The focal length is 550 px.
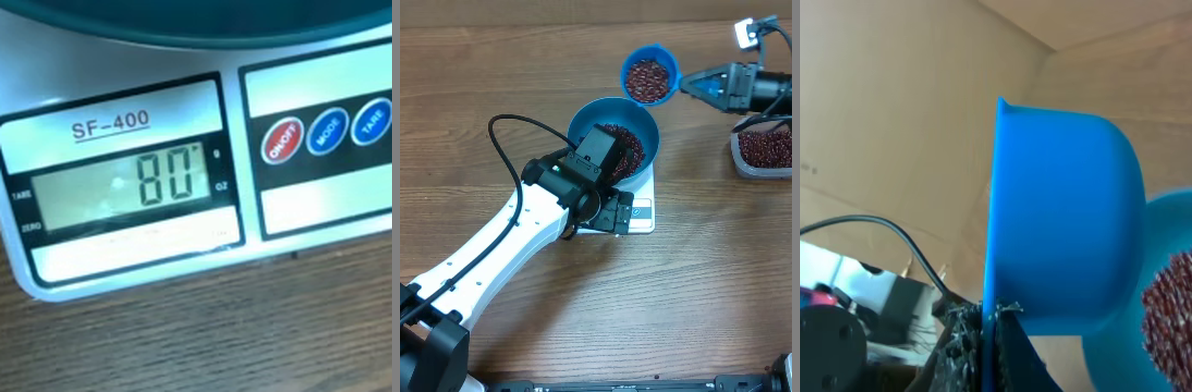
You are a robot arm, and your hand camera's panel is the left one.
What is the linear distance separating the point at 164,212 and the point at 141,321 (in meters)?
0.05

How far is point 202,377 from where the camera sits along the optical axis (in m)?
0.20

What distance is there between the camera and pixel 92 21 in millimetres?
79

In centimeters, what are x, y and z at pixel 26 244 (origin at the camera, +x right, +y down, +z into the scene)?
(-5.3, 1.5, 17.0)

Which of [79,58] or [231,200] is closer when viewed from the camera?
[79,58]

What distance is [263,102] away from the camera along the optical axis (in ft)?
0.55

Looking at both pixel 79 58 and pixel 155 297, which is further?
pixel 155 297

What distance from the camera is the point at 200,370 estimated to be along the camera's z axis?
0.20m

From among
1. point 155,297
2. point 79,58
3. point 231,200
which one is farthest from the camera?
point 155,297

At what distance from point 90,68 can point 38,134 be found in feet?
0.08

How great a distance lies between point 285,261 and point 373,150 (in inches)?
1.99

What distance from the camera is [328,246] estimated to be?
0.20 m

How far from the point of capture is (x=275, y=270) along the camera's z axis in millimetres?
200

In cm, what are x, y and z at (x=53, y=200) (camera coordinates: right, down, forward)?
(-4.4, 0.2, 16.7)

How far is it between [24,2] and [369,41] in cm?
11.9

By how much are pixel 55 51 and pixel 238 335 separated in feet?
0.39

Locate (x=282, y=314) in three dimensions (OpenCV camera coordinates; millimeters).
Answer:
(31, 44, 204)

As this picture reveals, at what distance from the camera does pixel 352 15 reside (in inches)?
3.40

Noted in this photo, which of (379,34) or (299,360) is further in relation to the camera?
(299,360)

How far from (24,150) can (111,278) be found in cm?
5.0

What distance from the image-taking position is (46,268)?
0.17 metres

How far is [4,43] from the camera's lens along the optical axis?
0.15m

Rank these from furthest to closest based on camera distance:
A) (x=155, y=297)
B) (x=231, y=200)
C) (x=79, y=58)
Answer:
1. (x=155, y=297)
2. (x=231, y=200)
3. (x=79, y=58)
